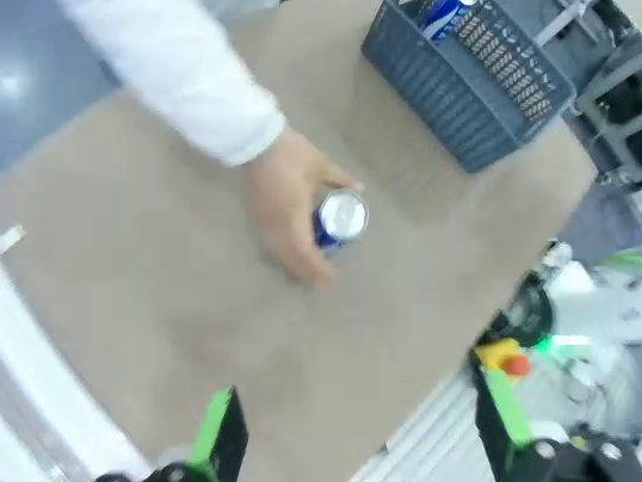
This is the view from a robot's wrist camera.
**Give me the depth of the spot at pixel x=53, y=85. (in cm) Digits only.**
136.2

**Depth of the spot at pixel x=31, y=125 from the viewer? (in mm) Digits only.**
1293

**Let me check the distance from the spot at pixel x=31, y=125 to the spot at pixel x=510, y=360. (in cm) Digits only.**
164.2

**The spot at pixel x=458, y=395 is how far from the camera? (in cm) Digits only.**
70.5

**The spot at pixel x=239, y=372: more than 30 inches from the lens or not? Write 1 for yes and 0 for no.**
0

